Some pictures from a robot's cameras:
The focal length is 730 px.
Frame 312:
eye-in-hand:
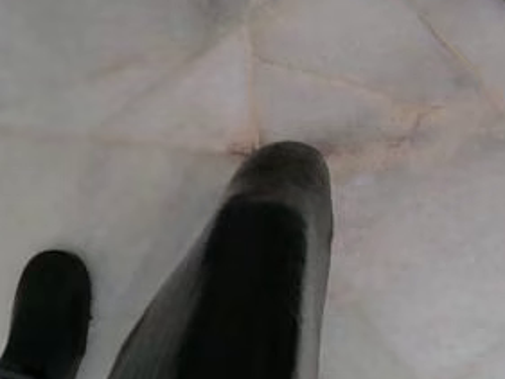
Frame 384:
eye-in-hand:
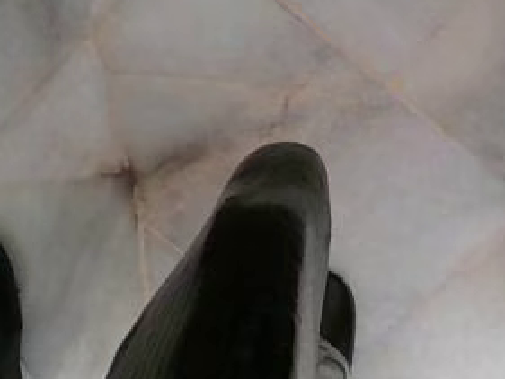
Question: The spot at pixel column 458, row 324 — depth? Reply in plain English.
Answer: The spot at pixel column 458, row 324 is at a depth of 25.0 in.

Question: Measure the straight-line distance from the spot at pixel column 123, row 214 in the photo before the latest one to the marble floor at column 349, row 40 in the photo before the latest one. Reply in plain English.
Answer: distance from the spot at pixel column 123, row 214 in the photo before the latest one to the marble floor at column 349, row 40 in the photo before the latest one is roughly 11.1 in

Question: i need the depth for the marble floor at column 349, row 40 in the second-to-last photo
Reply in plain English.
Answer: The marble floor at column 349, row 40 in the second-to-last photo has a depth from the camera of 28.1 in.

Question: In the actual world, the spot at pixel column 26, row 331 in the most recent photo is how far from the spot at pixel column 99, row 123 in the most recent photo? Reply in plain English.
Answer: The direct distance between the spot at pixel column 26, row 331 in the most recent photo and the spot at pixel column 99, row 123 in the most recent photo works out to 7.8 in.

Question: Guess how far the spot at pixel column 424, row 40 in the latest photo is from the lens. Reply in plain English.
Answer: The camera is separated from the spot at pixel column 424, row 40 in the latest photo by 26.0 in.

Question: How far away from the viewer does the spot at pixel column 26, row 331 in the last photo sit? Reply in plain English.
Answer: The camera is separated from the spot at pixel column 26, row 331 in the last photo by 27.2 in.

